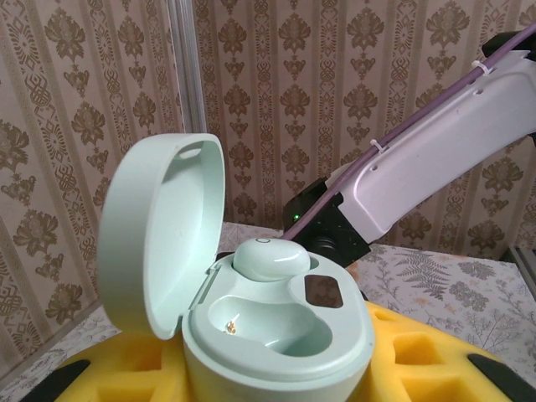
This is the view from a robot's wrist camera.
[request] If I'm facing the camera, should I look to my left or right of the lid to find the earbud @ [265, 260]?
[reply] left
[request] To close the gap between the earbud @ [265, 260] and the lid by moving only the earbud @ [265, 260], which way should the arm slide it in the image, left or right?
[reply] left
